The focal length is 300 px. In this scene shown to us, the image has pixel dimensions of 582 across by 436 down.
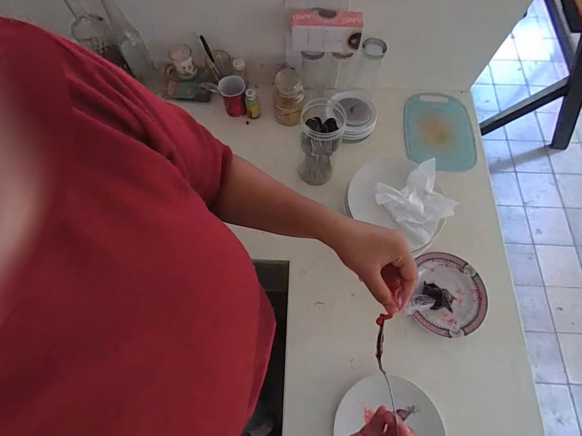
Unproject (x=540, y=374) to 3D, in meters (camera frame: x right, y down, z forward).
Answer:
(1.039, 0.650, 1.257)

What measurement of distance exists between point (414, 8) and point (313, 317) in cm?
70.4

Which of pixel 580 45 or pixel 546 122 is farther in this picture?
pixel 546 122

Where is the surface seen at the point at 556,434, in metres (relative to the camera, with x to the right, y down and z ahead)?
(1.037, 0.846, 1.181)

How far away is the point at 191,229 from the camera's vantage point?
26.3 cm

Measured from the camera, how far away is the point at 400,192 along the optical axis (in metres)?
0.616

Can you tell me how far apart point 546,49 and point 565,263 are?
1454 mm

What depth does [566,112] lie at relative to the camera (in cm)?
161.6

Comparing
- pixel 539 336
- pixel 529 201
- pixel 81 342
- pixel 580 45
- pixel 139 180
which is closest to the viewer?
pixel 81 342

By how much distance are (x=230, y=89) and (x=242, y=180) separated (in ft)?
1.534

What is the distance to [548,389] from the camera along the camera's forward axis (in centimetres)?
123.9

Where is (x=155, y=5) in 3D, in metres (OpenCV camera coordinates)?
(-0.295, -0.462, 0.656)

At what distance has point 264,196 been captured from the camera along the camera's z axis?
15.94 inches

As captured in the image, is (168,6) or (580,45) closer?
(168,6)

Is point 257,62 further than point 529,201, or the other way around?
point 529,201

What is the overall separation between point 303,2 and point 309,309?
651 millimetres

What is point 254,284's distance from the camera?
0.330m

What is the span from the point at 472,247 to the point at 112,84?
2.528 ft

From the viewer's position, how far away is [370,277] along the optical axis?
0.357m

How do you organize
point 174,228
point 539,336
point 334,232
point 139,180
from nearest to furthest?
point 139,180, point 174,228, point 334,232, point 539,336

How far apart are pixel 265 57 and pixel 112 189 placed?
0.668 meters

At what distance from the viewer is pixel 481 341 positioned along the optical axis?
0.647 m

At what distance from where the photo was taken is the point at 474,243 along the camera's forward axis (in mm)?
721
